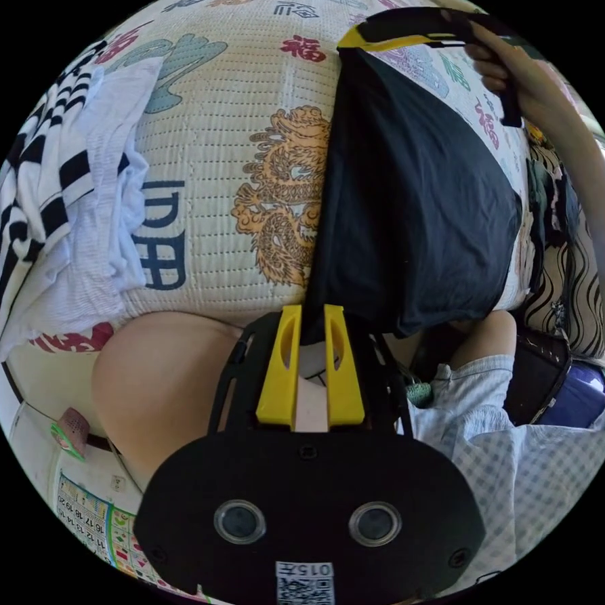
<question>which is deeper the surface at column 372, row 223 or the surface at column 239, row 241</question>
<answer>My answer is the surface at column 372, row 223.</answer>
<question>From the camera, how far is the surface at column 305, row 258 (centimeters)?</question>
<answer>Estimated at 16.3 centimetres.</answer>
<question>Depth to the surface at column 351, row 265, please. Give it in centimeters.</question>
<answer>Estimated at 17.6 centimetres.</answer>
